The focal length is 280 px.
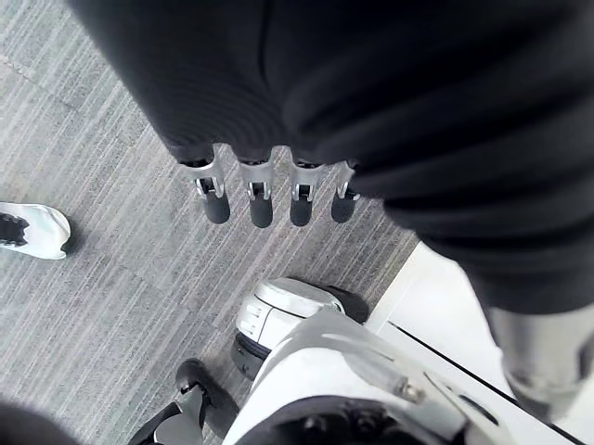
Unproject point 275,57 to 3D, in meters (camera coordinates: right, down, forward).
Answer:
(-0.006, -0.033, 0.053)

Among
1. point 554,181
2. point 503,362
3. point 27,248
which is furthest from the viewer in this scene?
point 27,248

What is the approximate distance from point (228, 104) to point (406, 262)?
1.848ft

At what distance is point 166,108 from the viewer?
0.072 metres

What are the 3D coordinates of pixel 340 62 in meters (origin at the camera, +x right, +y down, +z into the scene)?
(0.006, -0.030, 0.050)

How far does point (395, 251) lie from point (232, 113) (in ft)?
1.881

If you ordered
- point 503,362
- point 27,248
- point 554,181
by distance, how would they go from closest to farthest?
point 554,181
point 503,362
point 27,248

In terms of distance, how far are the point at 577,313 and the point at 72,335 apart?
805mm

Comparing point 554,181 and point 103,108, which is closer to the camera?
point 554,181

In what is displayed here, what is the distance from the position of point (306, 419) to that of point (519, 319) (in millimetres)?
82

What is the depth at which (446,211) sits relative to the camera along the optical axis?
0.063 m

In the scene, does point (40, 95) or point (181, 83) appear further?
point (40, 95)

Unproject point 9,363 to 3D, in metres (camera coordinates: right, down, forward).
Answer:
(-0.628, 0.282, 0.587)

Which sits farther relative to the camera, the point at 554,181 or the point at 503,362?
the point at 503,362

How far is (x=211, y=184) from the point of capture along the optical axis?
0.150 meters

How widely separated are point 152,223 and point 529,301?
65.9 centimetres

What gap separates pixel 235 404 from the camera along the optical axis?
0.582 meters

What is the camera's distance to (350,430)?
10.6 centimetres

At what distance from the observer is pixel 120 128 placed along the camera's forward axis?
593 millimetres

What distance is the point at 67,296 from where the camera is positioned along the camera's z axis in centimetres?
60.0

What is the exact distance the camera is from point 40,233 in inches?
22.64

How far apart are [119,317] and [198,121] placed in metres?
0.684

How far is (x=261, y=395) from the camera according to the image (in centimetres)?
14.5
